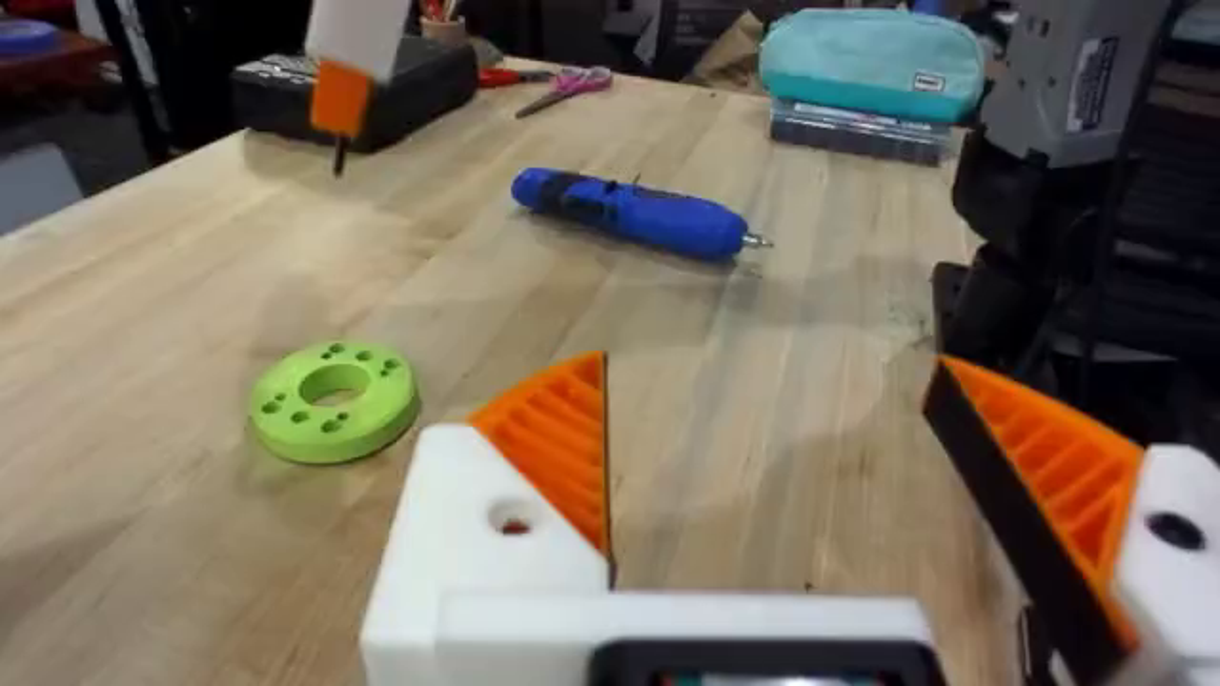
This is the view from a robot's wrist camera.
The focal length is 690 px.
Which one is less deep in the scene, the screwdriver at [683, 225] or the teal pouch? The screwdriver is in front.
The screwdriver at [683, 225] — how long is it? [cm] It comes to about 22.8 cm.
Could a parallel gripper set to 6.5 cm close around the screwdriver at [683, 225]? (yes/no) yes
